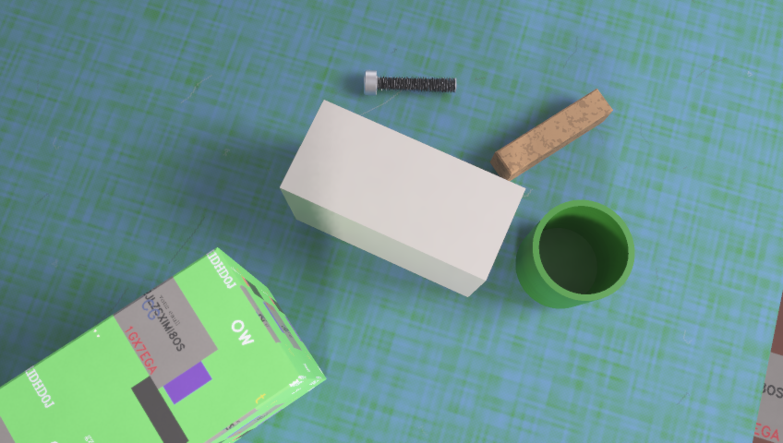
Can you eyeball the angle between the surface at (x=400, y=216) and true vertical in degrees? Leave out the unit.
90
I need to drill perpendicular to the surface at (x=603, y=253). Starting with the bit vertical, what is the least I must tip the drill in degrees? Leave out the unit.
89
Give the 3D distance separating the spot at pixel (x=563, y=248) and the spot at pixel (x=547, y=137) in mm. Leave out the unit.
54
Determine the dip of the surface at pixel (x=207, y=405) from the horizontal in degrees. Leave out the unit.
0
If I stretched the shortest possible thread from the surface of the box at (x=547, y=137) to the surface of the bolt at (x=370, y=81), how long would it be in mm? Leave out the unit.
38
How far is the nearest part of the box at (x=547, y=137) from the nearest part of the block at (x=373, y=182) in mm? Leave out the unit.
17
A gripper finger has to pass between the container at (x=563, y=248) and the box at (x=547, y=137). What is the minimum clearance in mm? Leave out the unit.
26
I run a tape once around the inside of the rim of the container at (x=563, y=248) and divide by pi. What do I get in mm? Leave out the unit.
38
